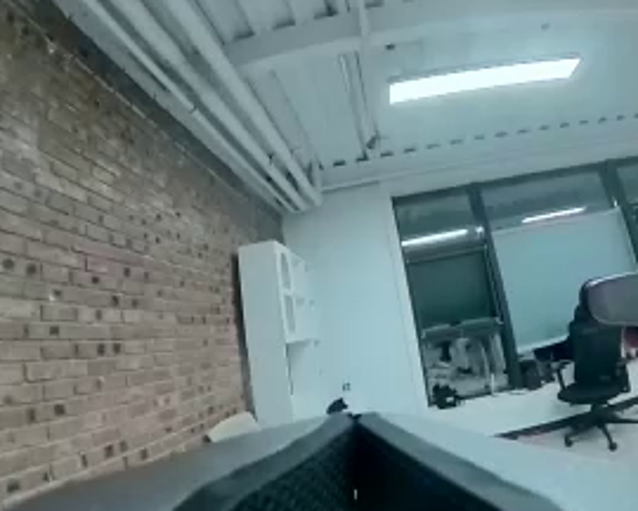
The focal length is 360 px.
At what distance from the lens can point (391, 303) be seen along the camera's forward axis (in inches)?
132.21

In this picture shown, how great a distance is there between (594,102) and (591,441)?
3.122 metres

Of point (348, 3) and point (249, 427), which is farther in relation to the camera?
point (249, 427)

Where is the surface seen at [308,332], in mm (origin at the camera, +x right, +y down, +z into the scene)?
(-84, 590, 2713)

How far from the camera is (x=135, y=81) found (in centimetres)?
157.0

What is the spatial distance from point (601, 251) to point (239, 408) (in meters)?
3.884

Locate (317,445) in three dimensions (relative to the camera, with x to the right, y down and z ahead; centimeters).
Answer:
(-0.1, 5.2, 9.1)

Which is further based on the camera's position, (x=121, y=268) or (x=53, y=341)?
(x=121, y=268)

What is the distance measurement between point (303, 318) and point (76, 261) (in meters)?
1.753

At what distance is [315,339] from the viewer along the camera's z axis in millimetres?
2904

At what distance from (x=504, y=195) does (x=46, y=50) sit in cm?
401.5

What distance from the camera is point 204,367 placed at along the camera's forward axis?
1817 mm

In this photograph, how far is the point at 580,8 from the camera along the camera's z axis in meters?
1.447

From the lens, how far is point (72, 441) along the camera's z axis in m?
0.944

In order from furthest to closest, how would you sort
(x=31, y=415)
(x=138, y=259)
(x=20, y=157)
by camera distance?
(x=138, y=259), (x=20, y=157), (x=31, y=415)

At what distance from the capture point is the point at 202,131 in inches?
84.04

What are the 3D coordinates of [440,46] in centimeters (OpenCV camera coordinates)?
(79.1, -138.7, 206.3)

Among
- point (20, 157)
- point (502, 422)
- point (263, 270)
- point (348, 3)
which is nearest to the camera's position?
point (20, 157)

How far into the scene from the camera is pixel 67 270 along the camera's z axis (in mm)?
1078

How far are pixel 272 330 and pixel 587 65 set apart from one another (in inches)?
124.71

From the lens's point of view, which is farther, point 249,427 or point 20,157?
point 249,427

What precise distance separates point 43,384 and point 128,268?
592 mm

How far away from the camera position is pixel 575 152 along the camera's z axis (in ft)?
10.799
